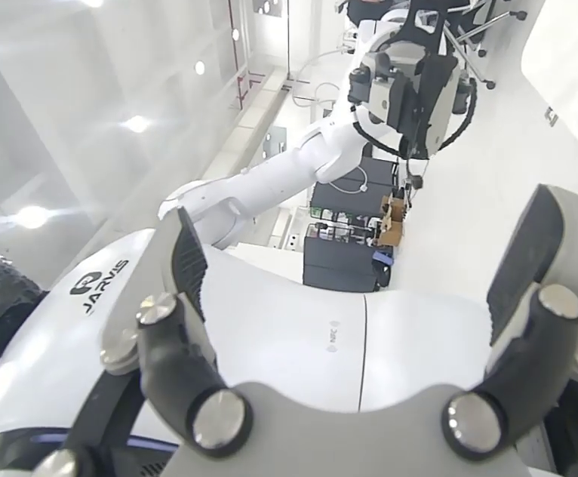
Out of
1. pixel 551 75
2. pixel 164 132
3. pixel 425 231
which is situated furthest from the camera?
pixel 164 132

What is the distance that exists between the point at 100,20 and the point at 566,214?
19.416ft

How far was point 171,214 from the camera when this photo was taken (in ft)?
0.387

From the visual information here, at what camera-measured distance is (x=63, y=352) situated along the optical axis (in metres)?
0.422

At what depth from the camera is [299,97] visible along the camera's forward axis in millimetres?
6712

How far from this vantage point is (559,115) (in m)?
0.417

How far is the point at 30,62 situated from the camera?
4.226m

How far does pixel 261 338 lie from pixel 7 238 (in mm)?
5499

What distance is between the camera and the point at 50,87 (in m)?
4.462

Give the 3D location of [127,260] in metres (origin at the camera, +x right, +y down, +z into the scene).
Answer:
(-0.193, 0.021, 0.474)

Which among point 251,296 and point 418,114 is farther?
point 251,296

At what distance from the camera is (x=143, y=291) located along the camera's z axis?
0.100 meters

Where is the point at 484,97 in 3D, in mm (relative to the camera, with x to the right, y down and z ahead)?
(1560, -1122, 2310)

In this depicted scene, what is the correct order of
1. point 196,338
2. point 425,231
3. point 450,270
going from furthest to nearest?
point 425,231, point 450,270, point 196,338

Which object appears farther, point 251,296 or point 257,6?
point 257,6

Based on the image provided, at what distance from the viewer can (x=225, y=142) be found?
22.004 ft

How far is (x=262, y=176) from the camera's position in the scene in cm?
63.8

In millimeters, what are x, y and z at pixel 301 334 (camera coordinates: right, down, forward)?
(20, 111, 432)

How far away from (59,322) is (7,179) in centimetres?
519.9

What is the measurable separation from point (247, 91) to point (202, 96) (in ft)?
4.026

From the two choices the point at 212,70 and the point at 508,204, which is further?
the point at 212,70

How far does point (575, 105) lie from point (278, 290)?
49.2cm

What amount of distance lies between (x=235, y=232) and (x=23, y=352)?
317 mm
